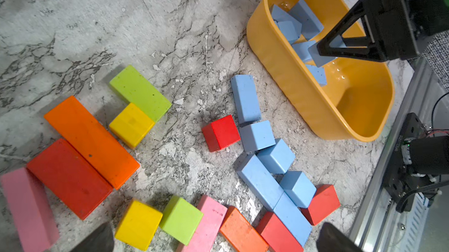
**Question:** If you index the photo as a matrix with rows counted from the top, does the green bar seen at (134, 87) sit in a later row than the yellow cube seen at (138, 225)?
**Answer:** No.

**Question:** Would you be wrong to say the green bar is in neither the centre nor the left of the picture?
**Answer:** Yes.

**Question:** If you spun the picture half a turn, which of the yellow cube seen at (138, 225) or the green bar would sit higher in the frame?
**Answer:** The yellow cube.

